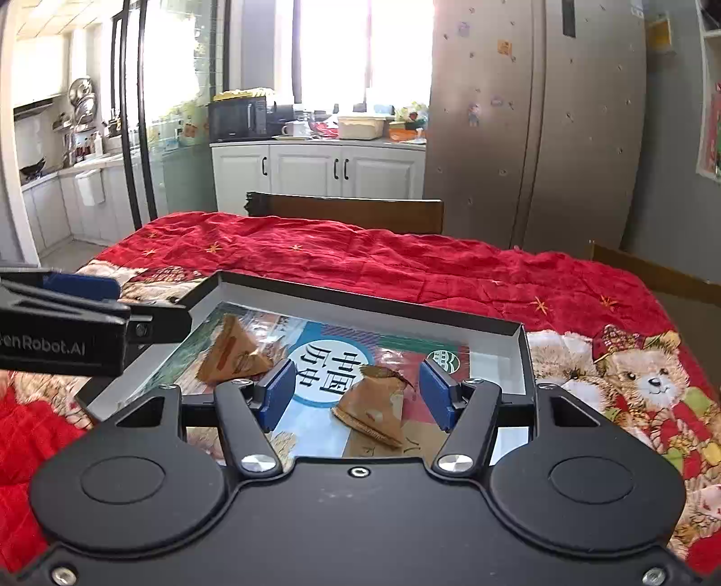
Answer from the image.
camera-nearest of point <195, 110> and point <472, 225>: Point <472, 225>.
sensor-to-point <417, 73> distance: 1.75 m.
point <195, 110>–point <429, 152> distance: 1.60 m.
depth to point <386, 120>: 1.71 m.
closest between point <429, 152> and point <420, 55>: Point <429, 152>.
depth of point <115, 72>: 2.31 m.
